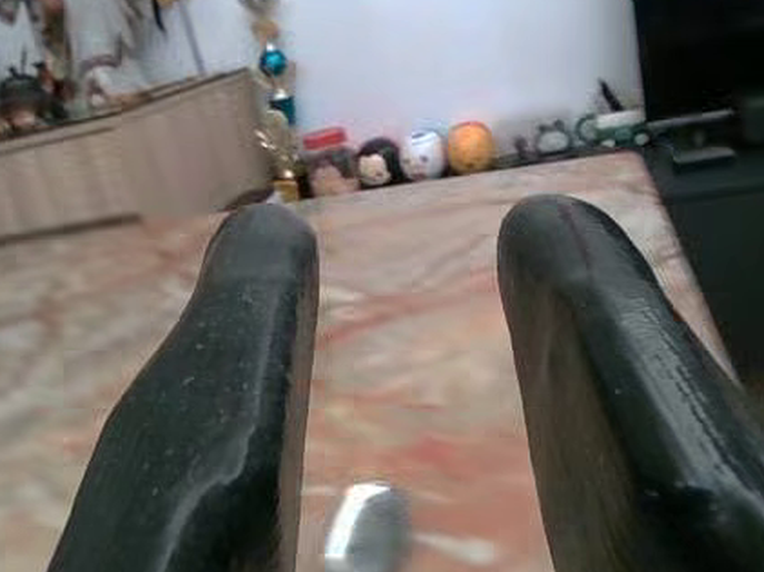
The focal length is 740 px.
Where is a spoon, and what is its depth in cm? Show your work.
Pixel: (363, 543)
Edges: (323, 561), (401, 561)
Apparent span = 401 - 323 = 78 px
True span ~ 3.4 cm
Depth = focal length * true span / apparent span = 740 * 3.4 / 78 = 32.3 cm
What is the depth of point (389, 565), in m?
0.315
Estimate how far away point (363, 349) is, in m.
0.537
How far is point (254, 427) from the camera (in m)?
0.060
